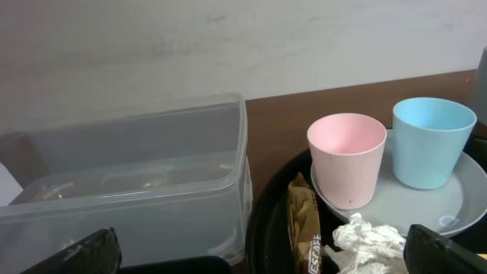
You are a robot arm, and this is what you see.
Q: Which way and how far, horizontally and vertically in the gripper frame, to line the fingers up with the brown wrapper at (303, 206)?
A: right: 39 mm, down: 122 mm
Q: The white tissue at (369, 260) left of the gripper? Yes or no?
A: no
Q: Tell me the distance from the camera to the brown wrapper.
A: 300 mm
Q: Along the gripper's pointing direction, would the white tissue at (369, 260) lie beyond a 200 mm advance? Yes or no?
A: no
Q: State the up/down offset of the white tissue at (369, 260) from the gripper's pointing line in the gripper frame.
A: down: 111 mm
